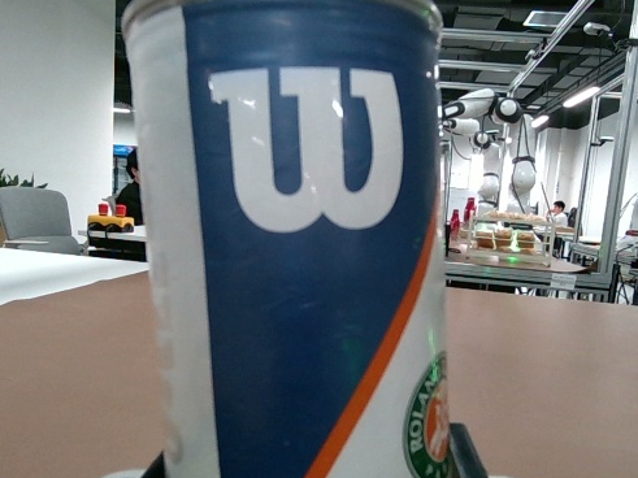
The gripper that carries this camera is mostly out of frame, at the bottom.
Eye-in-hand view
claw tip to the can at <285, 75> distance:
125 mm
